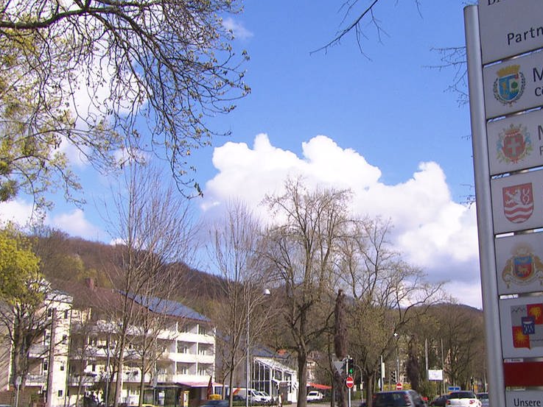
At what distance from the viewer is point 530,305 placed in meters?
4.08

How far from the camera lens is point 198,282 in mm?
31485

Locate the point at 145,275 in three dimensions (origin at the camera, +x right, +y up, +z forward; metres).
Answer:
(-4.32, -2.49, 23.02)

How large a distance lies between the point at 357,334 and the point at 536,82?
42931 mm

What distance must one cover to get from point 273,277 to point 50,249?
26235 millimetres

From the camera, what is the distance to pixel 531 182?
13.9 ft

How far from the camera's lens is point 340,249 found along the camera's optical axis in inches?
1769

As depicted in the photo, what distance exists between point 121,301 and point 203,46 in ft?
64.5

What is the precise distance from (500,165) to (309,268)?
3915 centimetres

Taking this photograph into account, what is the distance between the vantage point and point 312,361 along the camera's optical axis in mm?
73389

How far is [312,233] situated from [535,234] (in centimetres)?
4008

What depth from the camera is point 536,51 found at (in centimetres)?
447

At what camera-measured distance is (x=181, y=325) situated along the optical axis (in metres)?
39.2

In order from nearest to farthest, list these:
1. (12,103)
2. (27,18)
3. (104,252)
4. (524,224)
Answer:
(524,224) → (27,18) → (12,103) → (104,252)

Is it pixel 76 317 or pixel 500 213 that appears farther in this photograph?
pixel 76 317

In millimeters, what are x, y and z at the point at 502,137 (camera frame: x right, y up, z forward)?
(1599, 460, 4494)

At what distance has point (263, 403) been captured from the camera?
75.9 metres

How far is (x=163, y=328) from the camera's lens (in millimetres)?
26959

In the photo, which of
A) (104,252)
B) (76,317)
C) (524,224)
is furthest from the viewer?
(76,317)

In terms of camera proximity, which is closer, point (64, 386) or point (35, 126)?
point (35, 126)

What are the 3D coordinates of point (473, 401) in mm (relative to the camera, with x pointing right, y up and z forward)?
(13006, -12752, 41964)

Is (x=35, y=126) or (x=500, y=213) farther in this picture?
(x=35, y=126)

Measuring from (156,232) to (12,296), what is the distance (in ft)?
21.2
